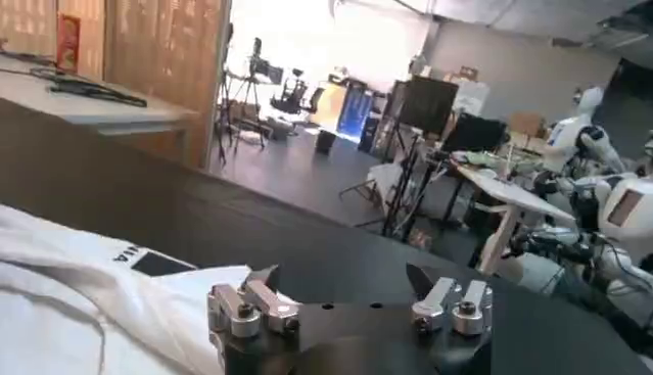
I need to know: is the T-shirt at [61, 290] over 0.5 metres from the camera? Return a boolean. False
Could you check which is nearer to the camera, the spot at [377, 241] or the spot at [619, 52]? The spot at [377, 241].
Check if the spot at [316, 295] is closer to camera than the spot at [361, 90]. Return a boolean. True
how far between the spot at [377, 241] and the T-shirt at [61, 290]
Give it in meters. 0.44 metres.
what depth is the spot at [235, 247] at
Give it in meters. 0.44 metres.
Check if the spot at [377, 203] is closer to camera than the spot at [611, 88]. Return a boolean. True
